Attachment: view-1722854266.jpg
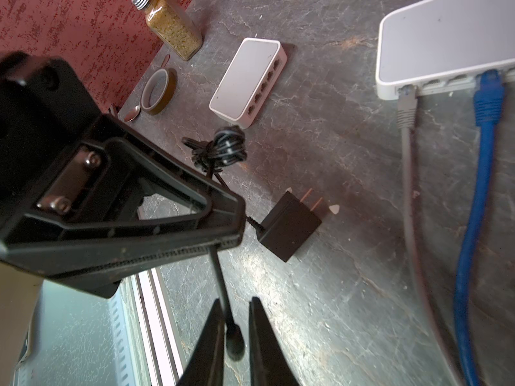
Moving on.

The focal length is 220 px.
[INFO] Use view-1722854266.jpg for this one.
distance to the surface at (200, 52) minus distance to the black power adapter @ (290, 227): 0.189 metres.
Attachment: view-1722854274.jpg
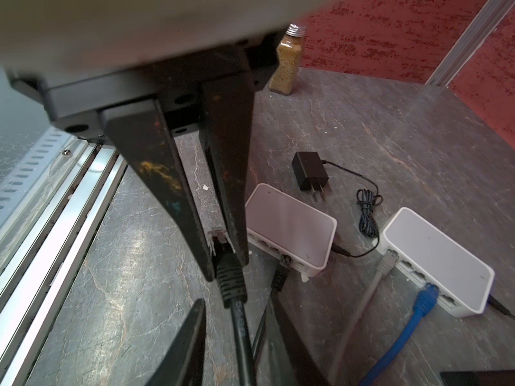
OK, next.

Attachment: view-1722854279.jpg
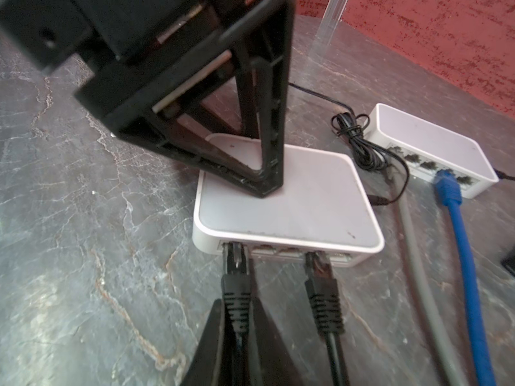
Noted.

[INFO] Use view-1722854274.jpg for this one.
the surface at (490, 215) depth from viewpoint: 0.361 metres.
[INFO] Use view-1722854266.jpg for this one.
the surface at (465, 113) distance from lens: 0.181 metres.
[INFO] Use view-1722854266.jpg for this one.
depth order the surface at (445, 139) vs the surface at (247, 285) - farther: The surface at (247, 285).
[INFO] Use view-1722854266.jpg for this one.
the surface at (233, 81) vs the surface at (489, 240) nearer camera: The surface at (489, 240).
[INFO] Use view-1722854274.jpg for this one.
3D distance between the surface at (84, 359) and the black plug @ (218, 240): 0.172 metres.
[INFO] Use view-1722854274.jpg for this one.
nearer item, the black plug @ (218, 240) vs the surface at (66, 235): The black plug @ (218, 240).
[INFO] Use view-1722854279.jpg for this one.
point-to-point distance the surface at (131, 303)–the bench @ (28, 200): 0.081 metres.
